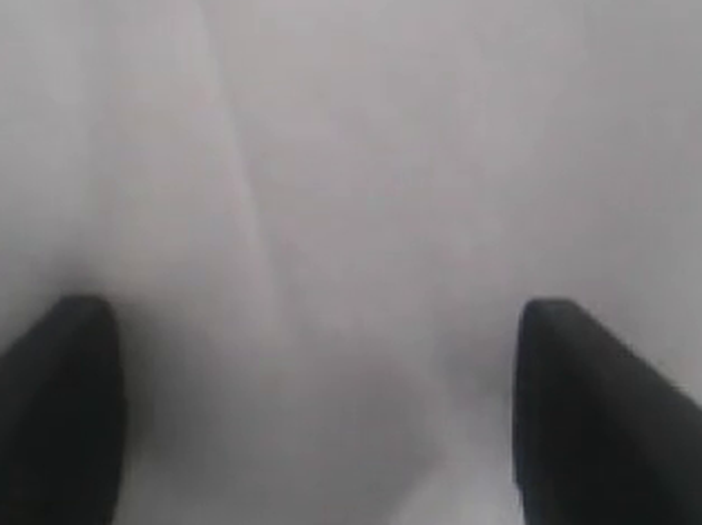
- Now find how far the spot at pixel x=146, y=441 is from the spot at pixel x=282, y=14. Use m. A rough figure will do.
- I'd say 0.05 m.
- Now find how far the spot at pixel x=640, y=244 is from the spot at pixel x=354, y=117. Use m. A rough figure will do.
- I'd say 0.04 m.
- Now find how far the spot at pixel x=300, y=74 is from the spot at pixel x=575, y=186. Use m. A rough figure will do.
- I'd say 0.04 m.
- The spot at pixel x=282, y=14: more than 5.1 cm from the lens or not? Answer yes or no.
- Yes.
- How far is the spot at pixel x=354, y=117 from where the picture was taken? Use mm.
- Roughly 131 mm.
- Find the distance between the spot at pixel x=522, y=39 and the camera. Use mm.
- Around 134 mm.
